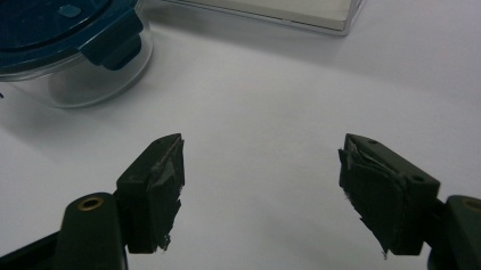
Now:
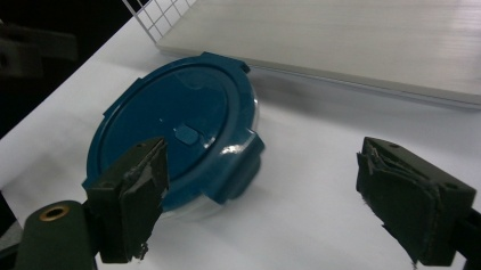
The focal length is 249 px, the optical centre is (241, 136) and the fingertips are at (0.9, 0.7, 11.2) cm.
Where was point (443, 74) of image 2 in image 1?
[319, 6]
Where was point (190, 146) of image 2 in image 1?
[72, 19]
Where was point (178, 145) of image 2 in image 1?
[60, 18]
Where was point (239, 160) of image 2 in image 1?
[117, 25]
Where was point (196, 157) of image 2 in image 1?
[74, 25]
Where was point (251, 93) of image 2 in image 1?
out of view
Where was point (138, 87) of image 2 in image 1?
out of view
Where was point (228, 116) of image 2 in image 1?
[111, 3]
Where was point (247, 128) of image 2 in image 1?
[127, 5]
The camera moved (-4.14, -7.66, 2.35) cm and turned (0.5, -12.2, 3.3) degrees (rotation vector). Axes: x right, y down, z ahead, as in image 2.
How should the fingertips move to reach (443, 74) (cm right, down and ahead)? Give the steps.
Same point in image 1: (319, 6)
Lens distortion: small
With the camera's turn undone = (319, 6) rotated by (-0.5, 12.2, -3.3) degrees = (373, -9)
Shift in y = -9 − 74 = -83 px
Pixels from centre = -9 − 136 = -145 px
Depth = (focal length × move down − pixels from centre × move ahead) / shift = (249 × (-7.66) − (-145) × 2.35) / (-83) = (-1907.34 − (-340.75)) / (-83) = -1566.59 / (-83) = 18.9 cm
Right of the camera ≈ 15.6 cm
Down from the camera ≈ -4.8 cm
Offset = (right, down, depth) − fingertips = (15.6, -4.8, 18.9) − (0.9, 0.7, 11.2) = (14.7, -5.5, 7.7) cm
If I closed now, would that point be between the fingertips? no
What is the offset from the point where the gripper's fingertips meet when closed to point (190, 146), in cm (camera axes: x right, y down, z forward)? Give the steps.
Same point in image 1: (72, 19)
Lens distortion: small
With the camera's turn undone = (72, 19) rotated by (-0.5, 12.2, -3.3) degrees = (136, 42)
Shift in y = 42 − 146 = -104 px
Pixels from centre = 42 − 136 = -94 px
Depth = (focal length × move down − pixels from centre × move ahead) / shift = (249 × (-7.66) − (-94) × 2.35) / (-104) = (-1907.34 − (-220.9)) / (-104) = -1686.44 / (-104) = 16.2 cm
Right of the camera = (x − centre x) × depth / focal length = (190 − 241) × 16.2 / 249 = -3.3 cm
Down from the camera = (y − centre y) × depth / focal length = (146 − 136) × 16.2 / 249 = 0.7 cm
Offset = (right, down, depth) − fingertips = (-3.3, 0.7, 16.2) − (0.9, 0.7, 11.2) = (-4.2, 0.0, 5.0) cm
If I closed now, would that point be between the fingertips? no
